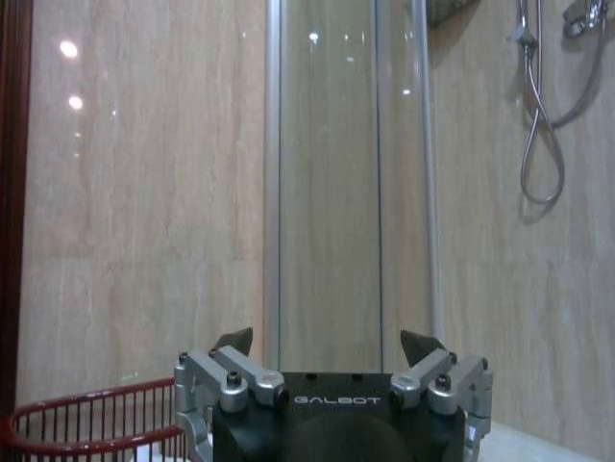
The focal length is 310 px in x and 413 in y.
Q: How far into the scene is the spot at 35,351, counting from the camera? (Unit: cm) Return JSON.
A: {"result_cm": 59.5}
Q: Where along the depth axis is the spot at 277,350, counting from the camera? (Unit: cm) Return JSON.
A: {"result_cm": 83.8}
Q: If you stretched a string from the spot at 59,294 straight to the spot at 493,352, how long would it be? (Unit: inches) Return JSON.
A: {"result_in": 52.4}
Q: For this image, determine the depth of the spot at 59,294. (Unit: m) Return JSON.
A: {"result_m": 0.621}
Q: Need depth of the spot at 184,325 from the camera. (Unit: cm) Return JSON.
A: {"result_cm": 75.1}
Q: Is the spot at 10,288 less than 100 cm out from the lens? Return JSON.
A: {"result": true}
